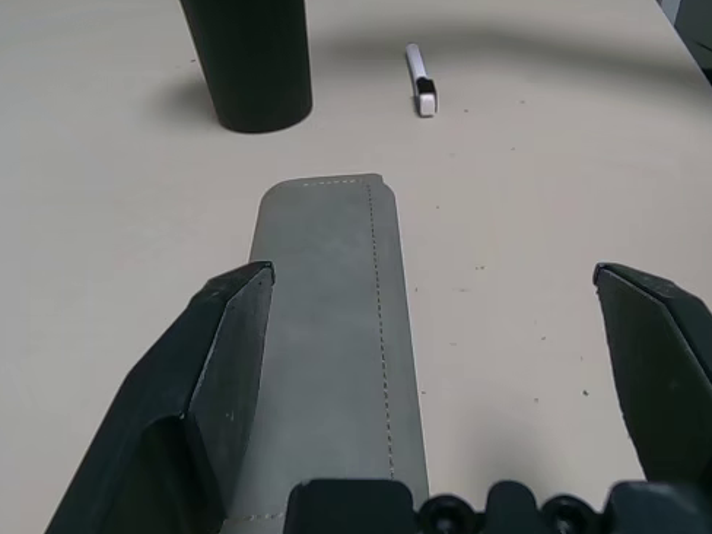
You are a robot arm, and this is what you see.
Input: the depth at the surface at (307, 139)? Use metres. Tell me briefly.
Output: Depth: 0.330 m.
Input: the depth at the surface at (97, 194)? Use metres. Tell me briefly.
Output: Depth: 0.302 m.
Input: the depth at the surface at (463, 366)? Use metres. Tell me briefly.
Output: Depth: 0.194 m.
